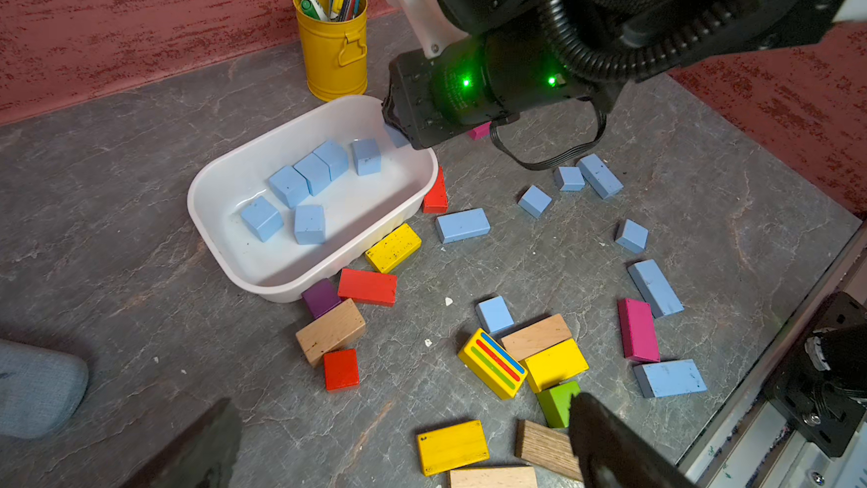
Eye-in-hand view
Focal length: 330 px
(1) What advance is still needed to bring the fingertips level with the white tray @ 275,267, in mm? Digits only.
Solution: 242
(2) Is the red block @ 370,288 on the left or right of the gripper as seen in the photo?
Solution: left
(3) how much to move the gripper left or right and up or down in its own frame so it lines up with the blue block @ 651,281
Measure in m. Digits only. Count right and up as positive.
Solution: [0.286, -0.144]
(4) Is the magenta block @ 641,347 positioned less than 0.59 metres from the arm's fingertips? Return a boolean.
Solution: True
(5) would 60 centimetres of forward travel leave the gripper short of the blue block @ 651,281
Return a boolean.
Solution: False
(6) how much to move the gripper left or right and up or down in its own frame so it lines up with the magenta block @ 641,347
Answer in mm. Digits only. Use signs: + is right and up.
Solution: [248, -179]
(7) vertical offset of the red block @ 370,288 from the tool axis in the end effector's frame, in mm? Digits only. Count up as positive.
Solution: -128
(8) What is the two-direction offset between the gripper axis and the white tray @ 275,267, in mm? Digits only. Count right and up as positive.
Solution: [-141, -117]
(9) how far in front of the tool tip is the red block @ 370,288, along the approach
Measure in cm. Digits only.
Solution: 22.2
